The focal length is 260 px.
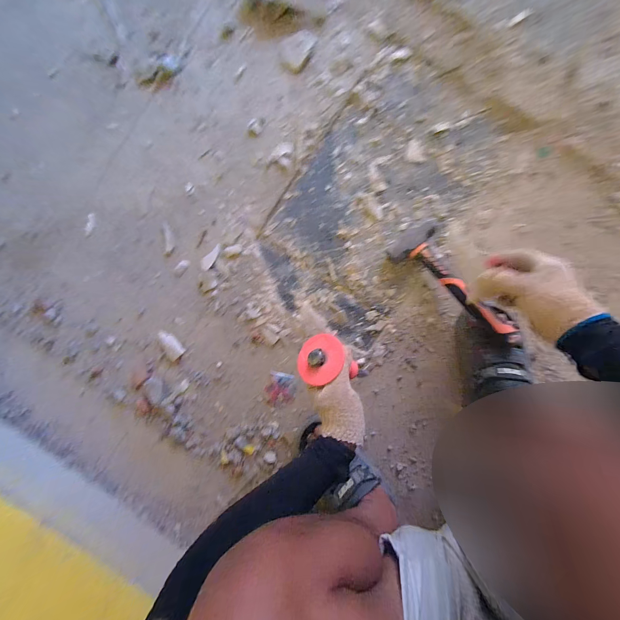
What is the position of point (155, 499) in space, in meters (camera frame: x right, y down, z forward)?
(-0.328, 0.403, 0.556)

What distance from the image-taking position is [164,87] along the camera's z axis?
1.697 ft

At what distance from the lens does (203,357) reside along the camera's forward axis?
552mm

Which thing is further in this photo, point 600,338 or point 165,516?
point 165,516

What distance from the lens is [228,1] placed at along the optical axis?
19.94 inches

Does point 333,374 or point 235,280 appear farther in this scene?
point 235,280

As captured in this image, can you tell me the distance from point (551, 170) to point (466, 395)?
481mm

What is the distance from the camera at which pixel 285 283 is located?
0.549 m

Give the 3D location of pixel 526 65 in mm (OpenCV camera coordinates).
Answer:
(415, -469, 503)

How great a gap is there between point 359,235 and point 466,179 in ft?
0.792

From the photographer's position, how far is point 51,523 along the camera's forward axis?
47.9 cm

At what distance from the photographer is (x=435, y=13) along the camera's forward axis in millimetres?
509

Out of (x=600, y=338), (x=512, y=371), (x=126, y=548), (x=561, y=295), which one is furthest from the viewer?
(x=126, y=548)

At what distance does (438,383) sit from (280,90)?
0.676 m

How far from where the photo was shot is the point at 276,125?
52.5 centimetres

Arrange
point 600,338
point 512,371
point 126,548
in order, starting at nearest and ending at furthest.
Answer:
point 600,338 < point 512,371 < point 126,548

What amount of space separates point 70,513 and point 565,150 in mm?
1199

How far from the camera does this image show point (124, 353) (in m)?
0.547

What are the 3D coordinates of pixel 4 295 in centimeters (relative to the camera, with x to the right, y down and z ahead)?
(-64.0, -3.1, 54.9)

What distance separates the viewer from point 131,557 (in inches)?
20.12

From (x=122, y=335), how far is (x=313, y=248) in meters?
0.441

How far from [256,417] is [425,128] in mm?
685
